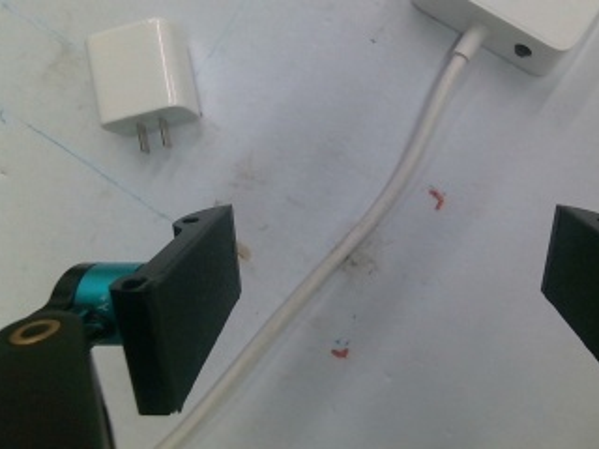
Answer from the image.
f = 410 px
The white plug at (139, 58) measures 4.8 centimetres across.
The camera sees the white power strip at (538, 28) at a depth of 18.6 centimetres.
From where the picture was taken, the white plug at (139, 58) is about 20.6 centimetres away.
